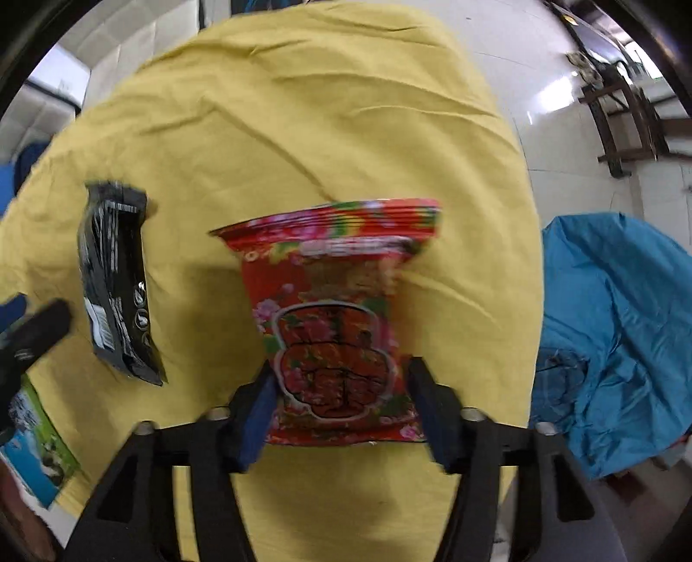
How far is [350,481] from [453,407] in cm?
11.0

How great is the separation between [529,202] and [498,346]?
80mm

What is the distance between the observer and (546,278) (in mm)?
369

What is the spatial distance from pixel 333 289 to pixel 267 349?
3.6cm

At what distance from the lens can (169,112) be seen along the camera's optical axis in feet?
0.31

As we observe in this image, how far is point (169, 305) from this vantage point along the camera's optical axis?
11.5 centimetres

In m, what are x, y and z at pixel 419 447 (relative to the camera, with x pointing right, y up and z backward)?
(0.045, -0.092, -0.134)

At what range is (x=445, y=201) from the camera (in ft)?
0.35

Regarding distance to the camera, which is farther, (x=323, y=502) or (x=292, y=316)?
(x=323, y=502)

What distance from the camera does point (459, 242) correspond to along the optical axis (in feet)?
0.35

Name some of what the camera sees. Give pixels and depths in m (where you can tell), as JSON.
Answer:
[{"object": "packet", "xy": [39, 450]}, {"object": "blue cover", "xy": [614, 329]}, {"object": "red flowered snack bag", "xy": [337, 311], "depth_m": 0.091}]

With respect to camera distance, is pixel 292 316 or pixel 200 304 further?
pixel 200 304

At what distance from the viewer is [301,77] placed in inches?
3.72

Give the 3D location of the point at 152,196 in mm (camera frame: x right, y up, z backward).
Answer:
(-96, 48, -103)

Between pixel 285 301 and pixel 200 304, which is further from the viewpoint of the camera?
pixel 200 304

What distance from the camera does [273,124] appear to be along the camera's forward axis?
0.325 feet

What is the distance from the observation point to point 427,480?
14.1cm

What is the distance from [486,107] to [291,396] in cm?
17.4
